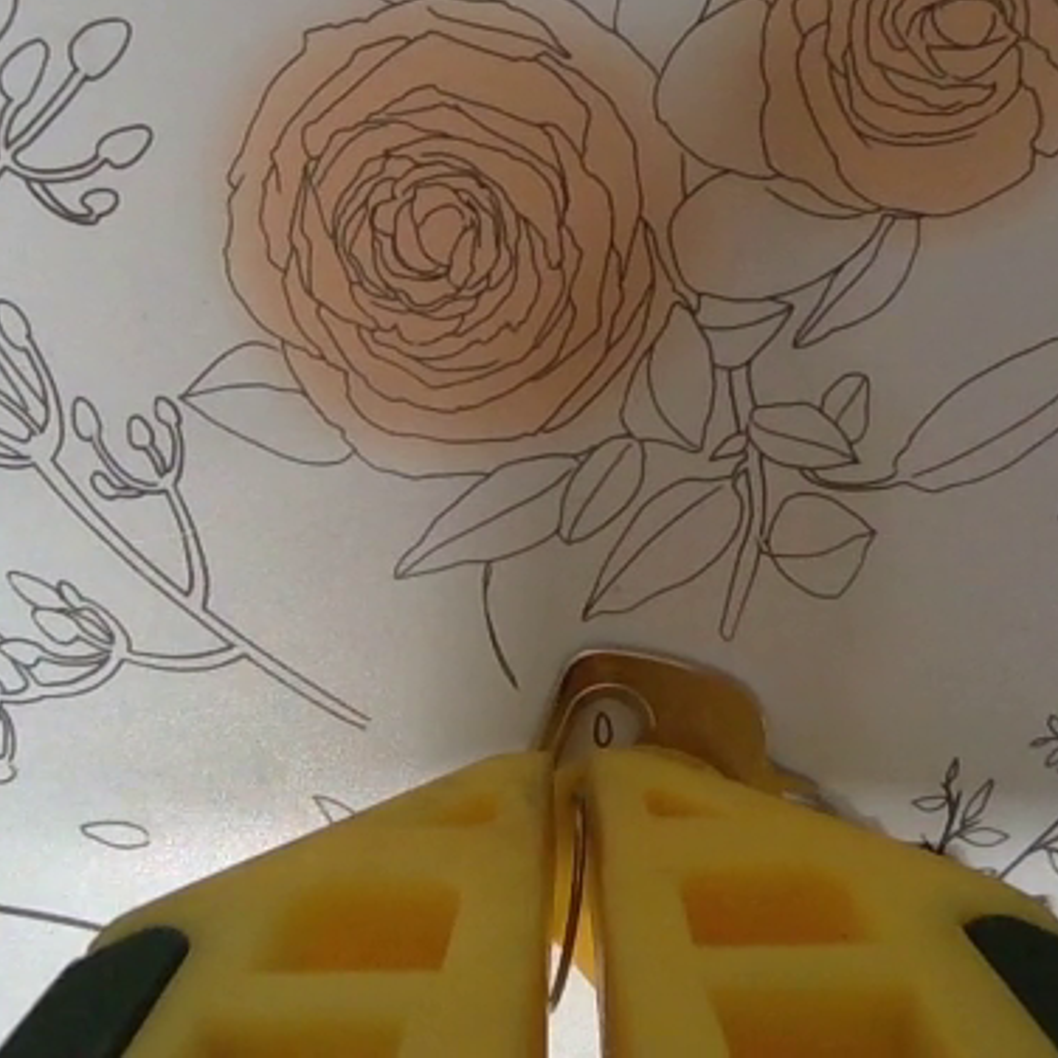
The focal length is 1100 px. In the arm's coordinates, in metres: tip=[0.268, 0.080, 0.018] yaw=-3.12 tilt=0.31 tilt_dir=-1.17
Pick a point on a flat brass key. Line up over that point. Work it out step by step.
Flat brass key: pixel (654, 693)
Spot straight below the gripper: (579, 755)
Offset right in the image ≈ 0.007 m
Offset up in the image ≈ 0.006 m
Image right, in the arm's axes = (cos(yaw), sin(yaw)) = (cos(-3.12), sin(-3.12)) = (-1.000, -0.022)
Image up, in the arm's axes = (-sin(yaw), cos(yaw)) = (0.022, -1.000)
Move = offset right * image right + offset up * image up = 0.007 * (-1.000, -0.022) + 0.006 * (0.022, -1.000) = (-0.007, -0.006) m
Target = tip + move = (0.268, 0.080) + (-0.007, -0.006) = (0.261, 0.074) m
Length of the move = sqrt((-0.007)^2 + (-0.006)^2) = 0.009 m
Lined up before the move (within 0.02 m)? 0.009 < 0.02, so yes
